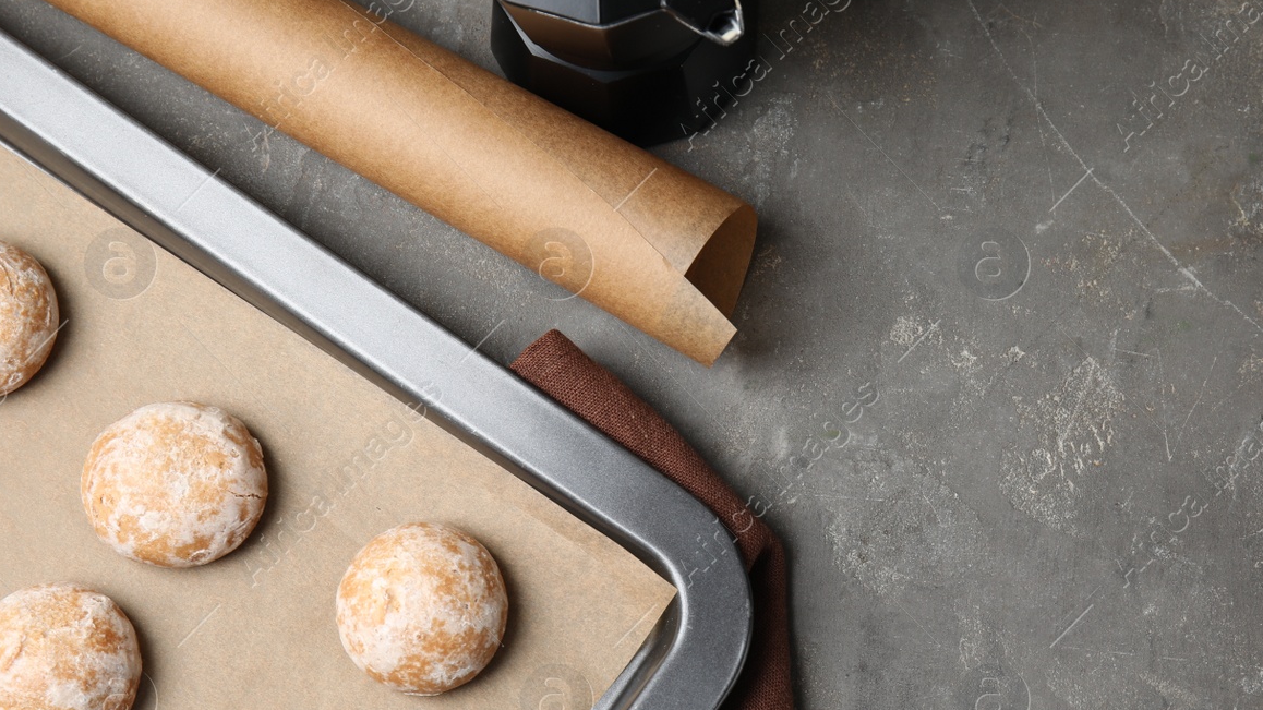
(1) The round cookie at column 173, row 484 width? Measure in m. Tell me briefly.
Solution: Probably around 0.047m.
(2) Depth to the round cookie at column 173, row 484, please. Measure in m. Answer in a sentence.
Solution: Its depth is about 0.314m.
